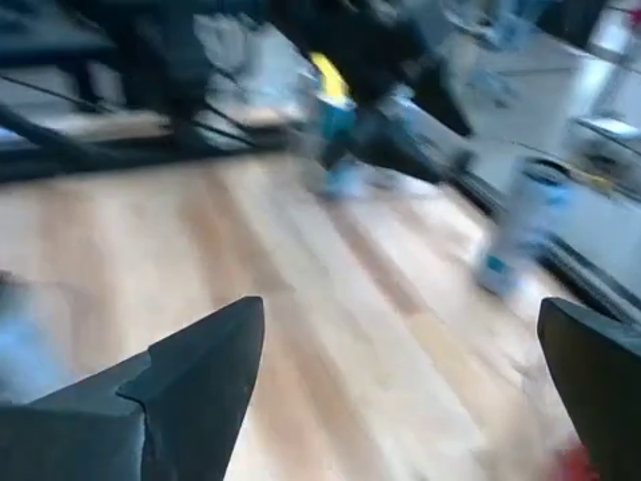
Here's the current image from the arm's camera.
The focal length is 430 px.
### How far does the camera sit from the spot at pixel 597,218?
2289 mm

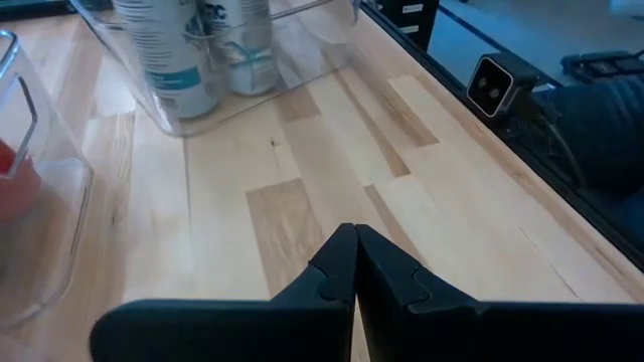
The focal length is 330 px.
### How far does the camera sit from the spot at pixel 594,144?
276 mm

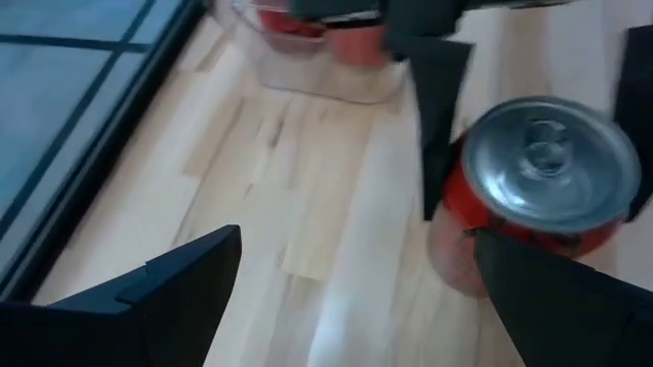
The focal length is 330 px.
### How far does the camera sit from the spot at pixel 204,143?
300 mm

